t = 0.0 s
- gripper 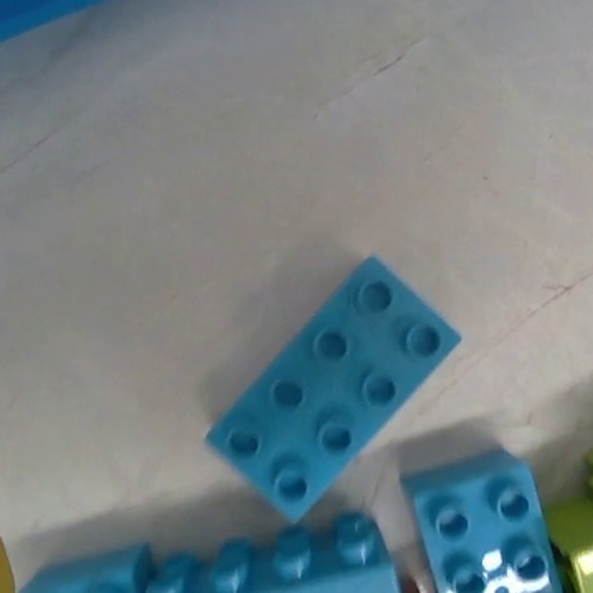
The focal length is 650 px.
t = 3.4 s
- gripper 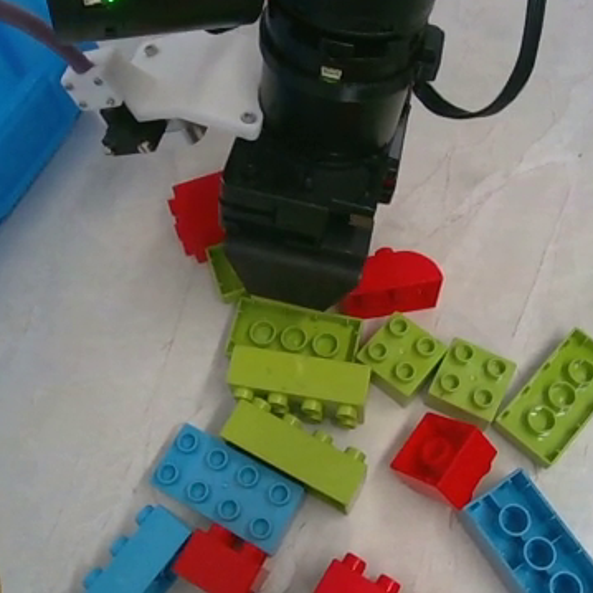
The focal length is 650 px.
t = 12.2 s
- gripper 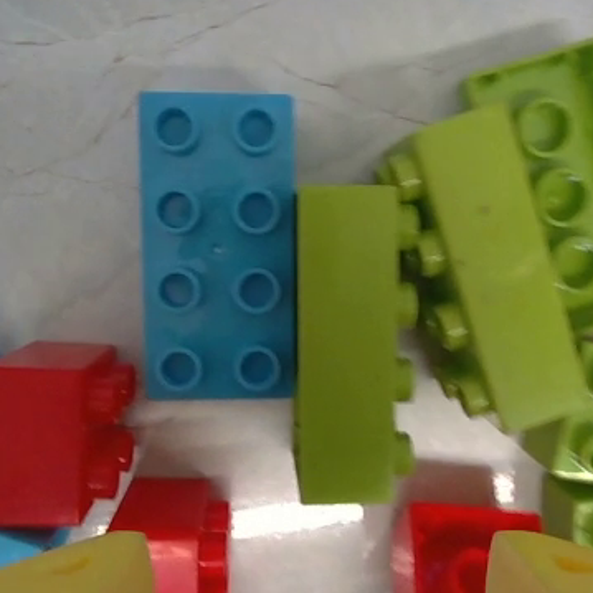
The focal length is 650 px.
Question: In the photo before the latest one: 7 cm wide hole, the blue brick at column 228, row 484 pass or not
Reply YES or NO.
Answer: YES

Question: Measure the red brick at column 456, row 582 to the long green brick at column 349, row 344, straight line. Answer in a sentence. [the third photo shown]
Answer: That's roughly 6.1 cm.

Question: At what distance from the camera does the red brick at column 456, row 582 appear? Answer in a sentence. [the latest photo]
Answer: The camera is 14.2 cm from the red brick at column 456, row 582.

